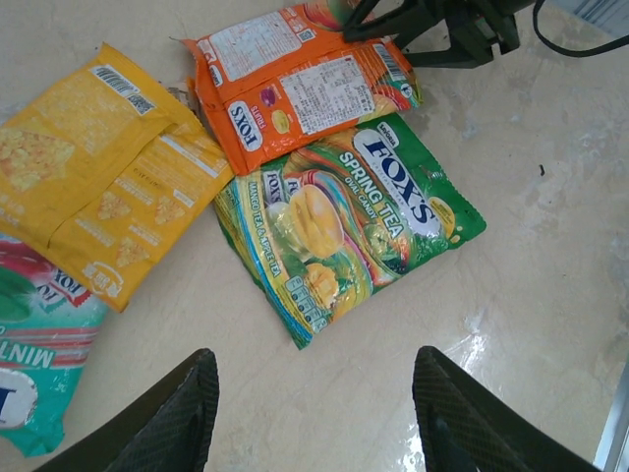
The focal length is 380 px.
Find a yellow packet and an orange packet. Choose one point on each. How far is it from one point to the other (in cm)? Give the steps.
Yellow packet: at (110, 166), depth ≈ 25.0 cm
Orange packet: at (282, 84), depth ≈ 28.4 cm
Offset across the image ≈ 12.9 cm
Depth offset = 28.4 - 25.0 = 3.4 cm
Total distance = sqrt(offset across the image^2 + depth offset^2) = sqrt(12.9^2 + 3.4^2) = 13.3 cm
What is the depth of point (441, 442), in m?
0.080
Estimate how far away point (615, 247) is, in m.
0.319
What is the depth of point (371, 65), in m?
0.292
